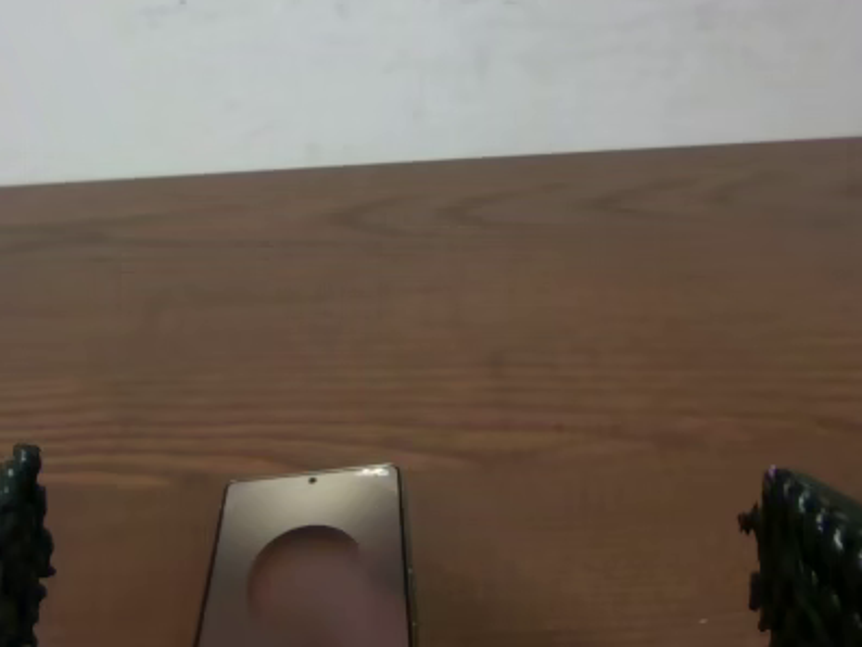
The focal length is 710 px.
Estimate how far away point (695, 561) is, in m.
0.275
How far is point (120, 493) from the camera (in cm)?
31.4
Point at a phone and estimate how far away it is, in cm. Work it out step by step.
Pixel: (309, 589)
Edges: (211, 555), (407, 555)
Size in pixels = 407 − 211 = 196 px
Actual size ≈ 7.9 cm
Distance from the camera = focal length × actual size ÷ size in pixels = 710 × 7.9 ÷ 196 = 28.6 cm
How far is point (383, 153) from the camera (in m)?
0.608
